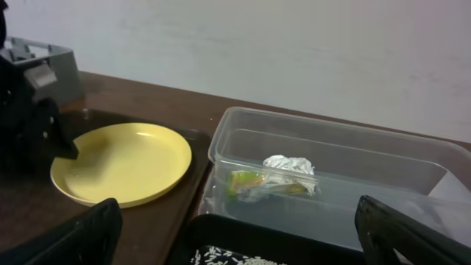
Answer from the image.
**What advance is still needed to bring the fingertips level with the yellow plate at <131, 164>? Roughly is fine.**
about 23 cm

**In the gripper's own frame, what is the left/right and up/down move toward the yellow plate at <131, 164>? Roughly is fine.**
16 cm to the left and 12 cm down

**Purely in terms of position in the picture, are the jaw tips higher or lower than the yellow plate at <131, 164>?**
lower

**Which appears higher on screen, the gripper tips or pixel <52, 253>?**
the gripper tips

